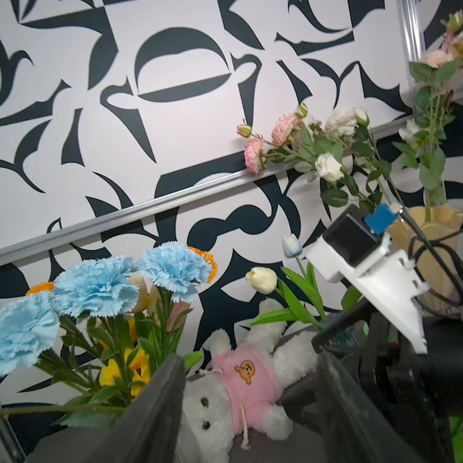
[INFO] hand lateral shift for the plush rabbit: 0.03 m left
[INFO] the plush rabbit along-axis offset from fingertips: 0.20 m
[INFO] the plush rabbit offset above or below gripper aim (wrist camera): 0.36 m down
